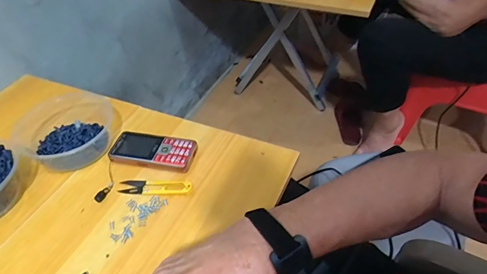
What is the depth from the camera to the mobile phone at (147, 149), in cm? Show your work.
Opposite edges: (113, 143), (194, 156)
Real size across the line of sight ≈ 12.5 cm
Size in pixels = √((194 − 113)² + (156 − 143)²) = 82 px
Focal length ≈ 360 px
Distance = focal length × real size ÷ size in pixels = 360 × 12.5 ÷ 82 = 54.9 cm
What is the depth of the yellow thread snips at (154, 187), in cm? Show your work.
Opposite edges: (118, 189), (190, 191)
Real size across the line of sight ≈ 10.1 cm
Size in pixels = √((190 − 118)² + (191 − 189)²) = 72 px
Distance = focal length × real size ÷ size in pixels = 360 × 10.1 ÷ 72 = 50.5 cm
